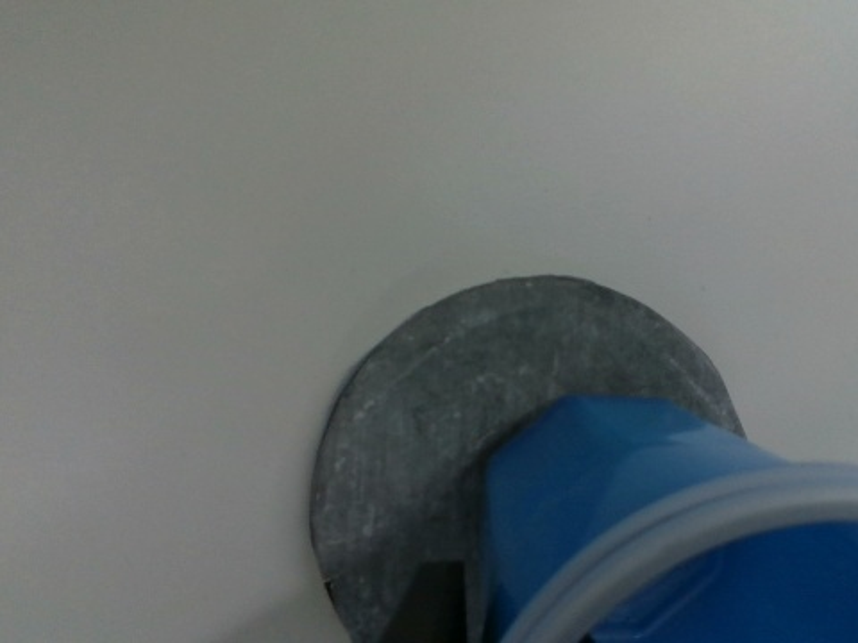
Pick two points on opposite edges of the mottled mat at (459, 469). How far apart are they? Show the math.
True span ~ 8.1 cm
Endpoints: (323, 579), (655, 313)
Span in pixels = sqrt((655 - 323)**2 + (579 - 313)**2) = 425 px
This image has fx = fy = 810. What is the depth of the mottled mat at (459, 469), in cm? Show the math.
Distance = focal length * true span / span in pixels = 810 * 8.1 / 425 = 15.4 cm
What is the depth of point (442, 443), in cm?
15.4
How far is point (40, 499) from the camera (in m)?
0.147
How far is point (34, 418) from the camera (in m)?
0.144
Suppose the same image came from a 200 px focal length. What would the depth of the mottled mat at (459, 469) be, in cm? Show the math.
Distance = focal length * true span / span in pixels = 200 * 8.1 / 425 = 3.8 cm
